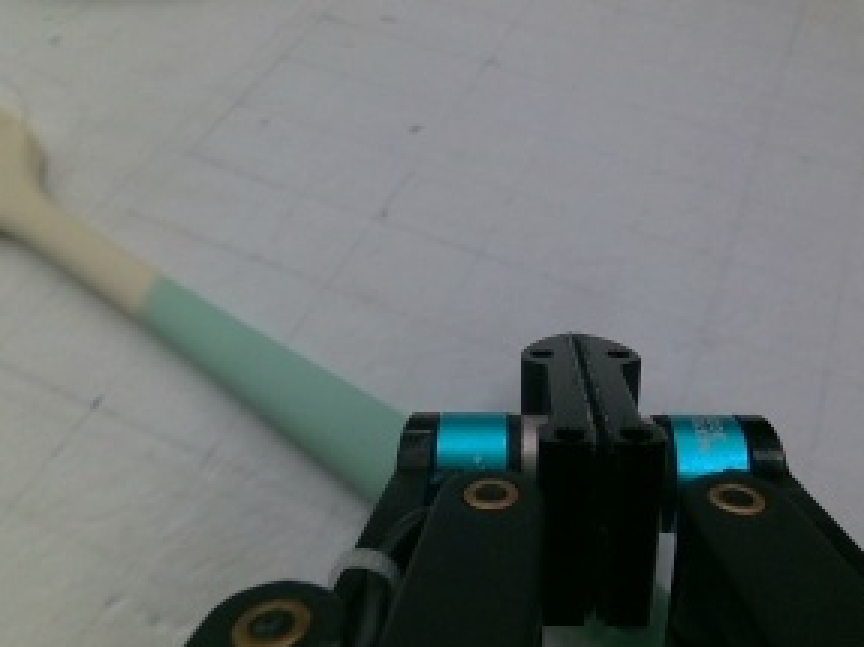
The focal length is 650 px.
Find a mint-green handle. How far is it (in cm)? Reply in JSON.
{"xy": [341, 425], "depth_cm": 10.8}
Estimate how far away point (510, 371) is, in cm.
11.9
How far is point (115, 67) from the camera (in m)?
0.158
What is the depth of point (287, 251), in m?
0.131
